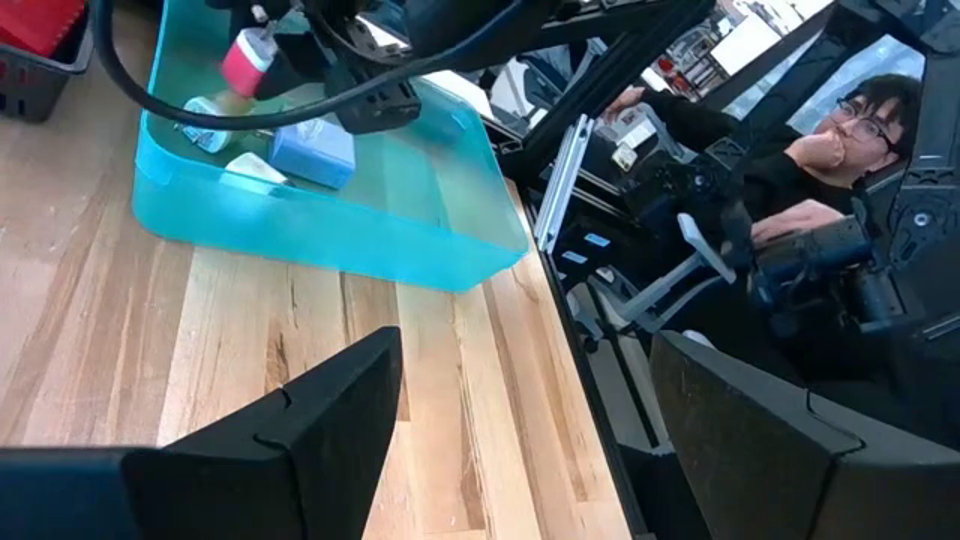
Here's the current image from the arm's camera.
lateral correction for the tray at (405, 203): left
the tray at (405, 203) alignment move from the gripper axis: 7.9 centimetres left and 3.1 centimetres down
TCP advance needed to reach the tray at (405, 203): 32.3 centimetres
